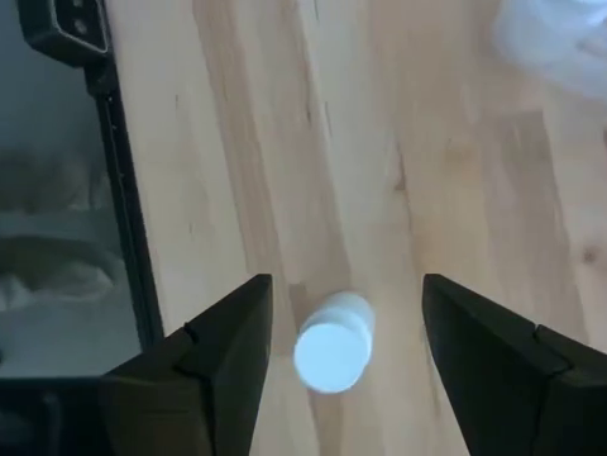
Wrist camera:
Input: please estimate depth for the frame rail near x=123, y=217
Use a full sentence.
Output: From where the picture was taken, the frame rail near x=123, y=217 is about 30.4 centimeters away.
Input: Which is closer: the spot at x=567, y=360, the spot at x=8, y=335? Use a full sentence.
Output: Measured from the camera, the closer of the spot at x=567, y=360 and the spot at x=8, y=335 is the spot at x=567, y=360.
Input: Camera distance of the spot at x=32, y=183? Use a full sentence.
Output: The distance between the lens and the spot at x=32, y=183 is 106.3 centimeters.
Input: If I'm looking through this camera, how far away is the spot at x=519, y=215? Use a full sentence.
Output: The photo places the spot at x=519, y=215 at a depth of 24.6 centimeters.
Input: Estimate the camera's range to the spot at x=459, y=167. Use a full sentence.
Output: From where the picture was taken, the spot at x=459, y=167 is about 25.3 centimeters away.
